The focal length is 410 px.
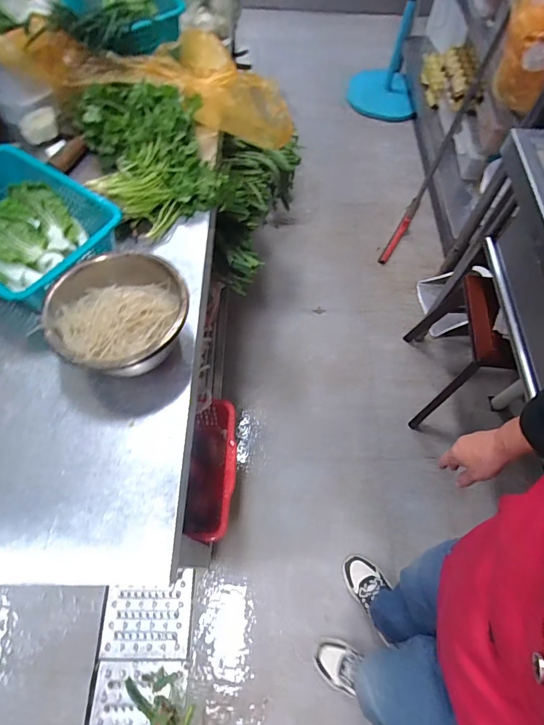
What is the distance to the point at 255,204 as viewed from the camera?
1103mm

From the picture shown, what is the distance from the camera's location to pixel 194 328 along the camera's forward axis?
637mm

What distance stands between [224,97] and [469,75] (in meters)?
1.502

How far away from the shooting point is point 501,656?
0.320 metres

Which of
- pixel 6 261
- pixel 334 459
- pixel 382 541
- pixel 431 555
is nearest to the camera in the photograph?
pixel 6 261

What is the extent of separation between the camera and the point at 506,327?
1133 mm

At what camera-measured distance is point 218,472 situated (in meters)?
1.030

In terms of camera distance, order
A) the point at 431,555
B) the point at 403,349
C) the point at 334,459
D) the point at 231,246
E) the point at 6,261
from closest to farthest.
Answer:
1. the point at 6,261
2. the point at 431,555
3. the point at 231,246
4. the point at 334,459
5. the point at 403,349

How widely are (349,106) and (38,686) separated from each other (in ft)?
9.314

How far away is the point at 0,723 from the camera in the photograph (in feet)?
3.371

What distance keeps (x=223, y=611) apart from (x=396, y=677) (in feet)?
2.343

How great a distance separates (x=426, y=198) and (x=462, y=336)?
0.691m

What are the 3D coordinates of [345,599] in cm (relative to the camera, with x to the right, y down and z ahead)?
(22.0, 71.6, 119.5)

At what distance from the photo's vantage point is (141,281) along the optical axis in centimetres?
65.6

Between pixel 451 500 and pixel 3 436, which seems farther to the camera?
pixel 451 500

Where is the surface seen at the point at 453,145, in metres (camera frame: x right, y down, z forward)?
(0.821, -0.974, 1.893)

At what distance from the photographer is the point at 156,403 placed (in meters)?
0.601

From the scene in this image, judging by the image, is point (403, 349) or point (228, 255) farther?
point (403, 349)

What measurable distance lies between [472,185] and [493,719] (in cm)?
195.3

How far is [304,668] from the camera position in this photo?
1120mm

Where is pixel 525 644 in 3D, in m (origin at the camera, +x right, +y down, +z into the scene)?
(0.177, 0.198, 0.275)

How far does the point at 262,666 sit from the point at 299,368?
0.974m

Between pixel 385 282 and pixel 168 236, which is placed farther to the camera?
pixel 385 282
